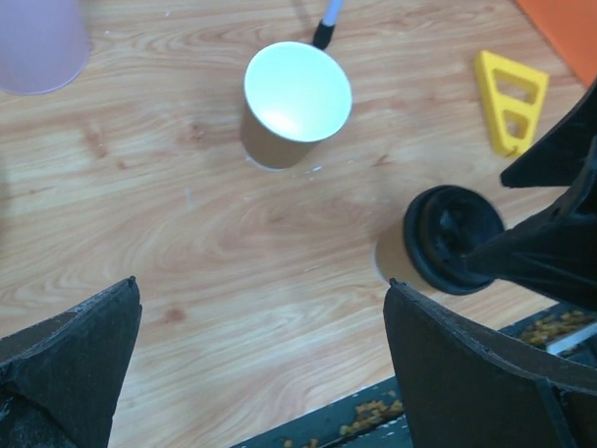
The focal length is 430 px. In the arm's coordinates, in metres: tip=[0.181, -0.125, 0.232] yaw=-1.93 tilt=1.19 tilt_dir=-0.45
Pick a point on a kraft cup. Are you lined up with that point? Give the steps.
Kraft cup: at (297, 85)
Spot straight below the gripper: (204, 333)
Offset right in the image: about 0.055 m
Offset up in the image: about 0.188 m
Image right, in the arm's axes = (cos(yaw), sin(yaw)) = (cos(-1.93), sin(-1.93)) = (-0.352, -0.936)
Image up, in the arm's axes = (-sin(yaw), cos(yaw)) = (0.936, -0.352)
Move = offset right * image right + offset up * image up = 0.055 * (-0.352, -0.936) + 0.188 * (0.936, -0.352) = (0.157, -0.118) m
New position = tip + move = (0.181, -0.125) + (0.157, -0.118) = (0.338, -0.243) m
Distance to move = sqrt(0.157^2 + (-0.118)^2) = 0.196 m
Lined up (within 0.02 m)? 0.196 >= 0.02, so no
